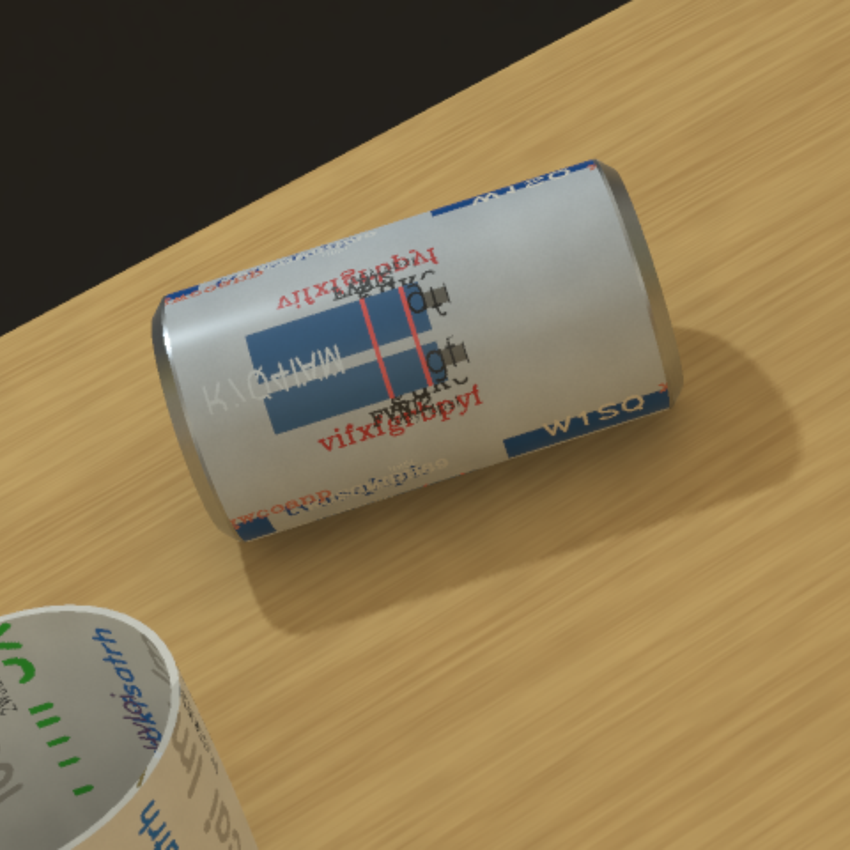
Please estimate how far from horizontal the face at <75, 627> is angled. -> 90 deg.
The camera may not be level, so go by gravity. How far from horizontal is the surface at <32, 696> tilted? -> 89 deg.
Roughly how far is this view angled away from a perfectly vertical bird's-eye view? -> 53 deg.
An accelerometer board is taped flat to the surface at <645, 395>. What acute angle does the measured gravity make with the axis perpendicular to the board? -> 68 deg.
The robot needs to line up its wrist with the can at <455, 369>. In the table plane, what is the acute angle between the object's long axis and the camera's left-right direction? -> 9 deg.
